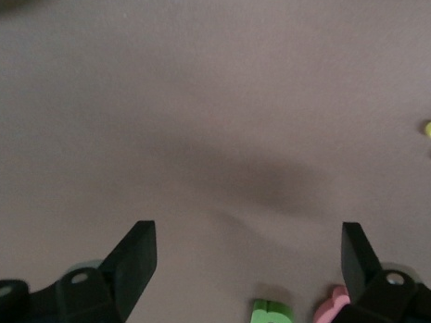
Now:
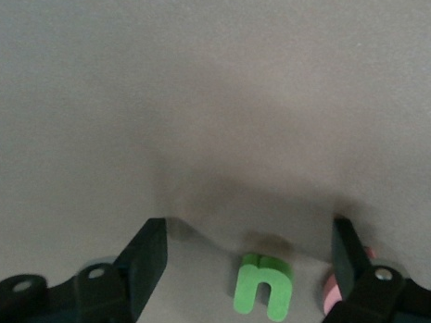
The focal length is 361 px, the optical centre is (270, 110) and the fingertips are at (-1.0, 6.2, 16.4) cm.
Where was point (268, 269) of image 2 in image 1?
[274, 313]
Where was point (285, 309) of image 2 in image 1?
out of view
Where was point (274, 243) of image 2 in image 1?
[279, 292]
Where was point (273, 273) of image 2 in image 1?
[278, 315]
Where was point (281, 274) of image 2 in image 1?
[284, 316]
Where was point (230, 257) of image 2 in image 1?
[245, 303]
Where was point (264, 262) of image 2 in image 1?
[271, 306]
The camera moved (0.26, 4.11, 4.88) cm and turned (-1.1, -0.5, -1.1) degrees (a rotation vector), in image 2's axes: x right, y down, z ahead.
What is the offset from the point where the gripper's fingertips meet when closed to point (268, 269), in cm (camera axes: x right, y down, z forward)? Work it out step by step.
Match in image 1: (274, 313)
Lens distortion: small
Without the rotation = (274, 313) rotated by (1.1, 0.5, 1.1) degrees = (273, 304)
Disparity in y = 304 - 269 = 35 px
Pixels from centre = 304 - 110 = 194 px
Depth = (focal length * move down - pixels from centre * move ahead) / disparity = (361 * 4.11 - 194 * 4.88) / 35 = (1483.71 - 946.72) / 35 = 536.99 / 35 = 15.3 cm
Right of the camera = (x - centre x) * depth / focal length = (268 - 270) * 15.3 / 361 = -0.1 cm
Down from the camera = (y - centre y) * depth / focal length = (269 - 110) * 15.3 / 361 = 6.7 cm
From the fingertips = (right, down, depth) - fingertips = (-0.1, 6.7, 15.3) - (-1.0, 6.2, 16.4) = (0.9, 0.5, -1.1) cm
Between the fingers? yes
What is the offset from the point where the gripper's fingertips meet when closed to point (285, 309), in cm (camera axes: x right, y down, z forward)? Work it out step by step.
Match in image 1: out of view, so can't triangulate
Depth by eye ≈ 14.9 cm
Right of the camera = (x - centre x) * depth / focal length = (285 - 270) * 14.9 / 361 = 0.6 cm
Down from the camera = (y - centre y) * depth / focal length = (309 - 110) * 14.9 / 361 = 8.2 cm
From the fingertips = (right, down, depth) - fingertips = (0.6, 8.2, 14.9) - (-1.0, 6.2, 16.4) = (1.6, 2.0, -1.5) cm
Between the fingers? no
